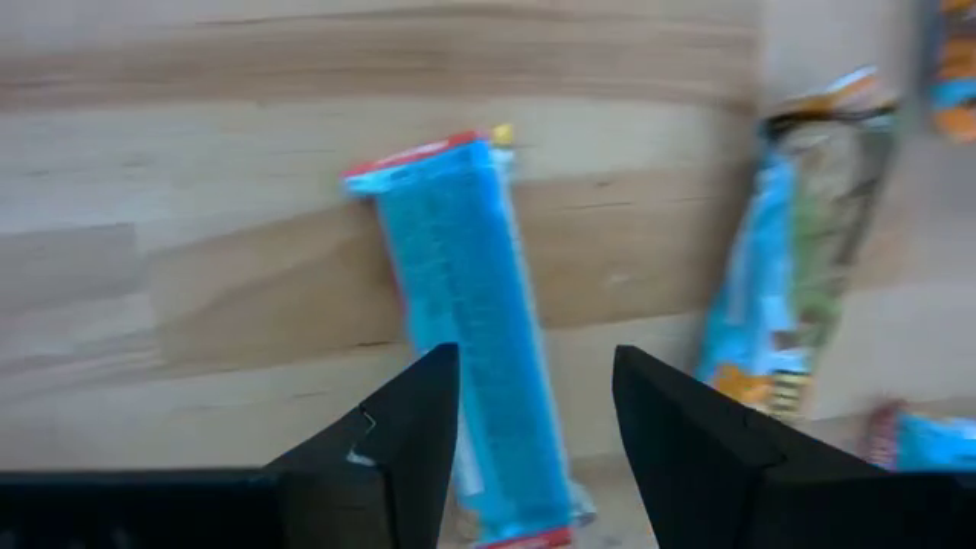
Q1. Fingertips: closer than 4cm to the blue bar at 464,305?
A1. yes

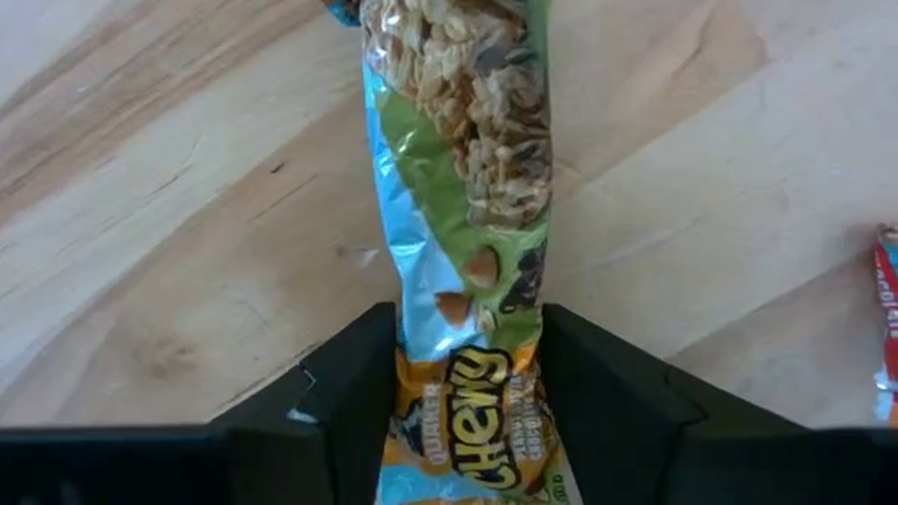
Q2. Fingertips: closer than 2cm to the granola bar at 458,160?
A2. no

